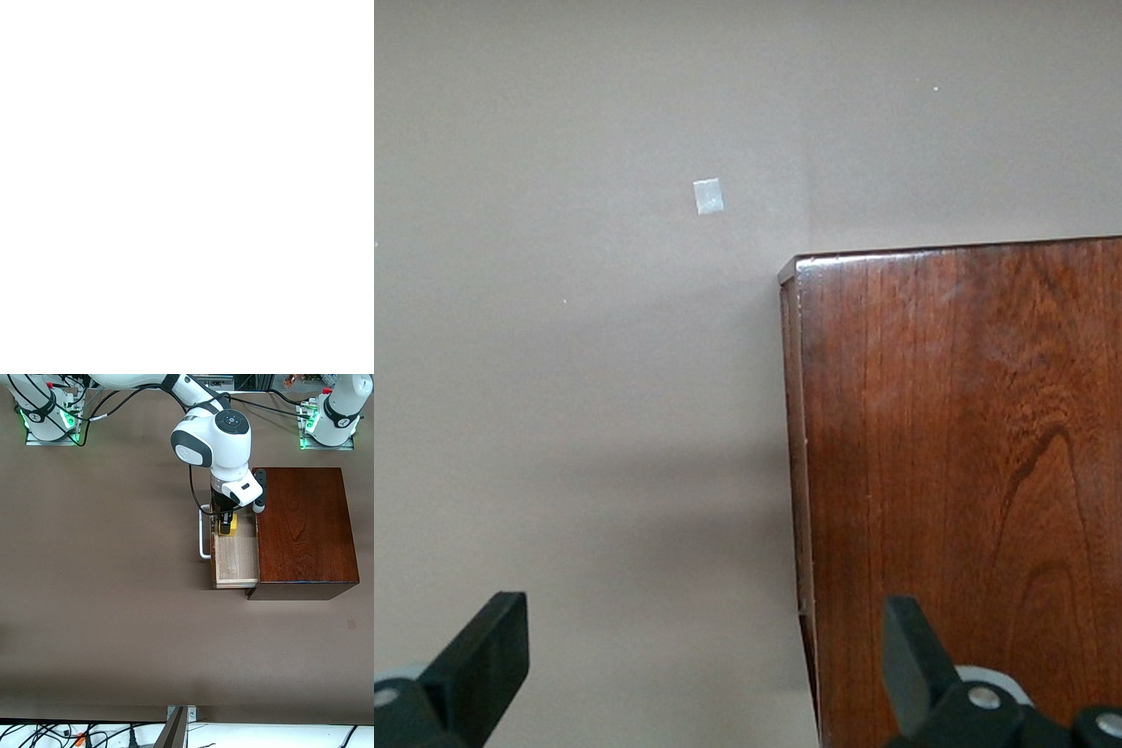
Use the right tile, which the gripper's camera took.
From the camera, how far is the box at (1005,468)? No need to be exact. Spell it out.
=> thirty-eight centimetres
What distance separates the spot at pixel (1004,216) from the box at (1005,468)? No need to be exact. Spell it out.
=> twenty-nine centimetres
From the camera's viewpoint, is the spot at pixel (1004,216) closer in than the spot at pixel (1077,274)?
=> no
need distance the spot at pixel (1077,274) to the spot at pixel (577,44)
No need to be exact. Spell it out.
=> forty-six centimetres
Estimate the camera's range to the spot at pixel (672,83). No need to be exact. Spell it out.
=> fifty-five centimetres
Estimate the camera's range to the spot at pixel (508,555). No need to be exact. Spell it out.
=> sixty centimetres
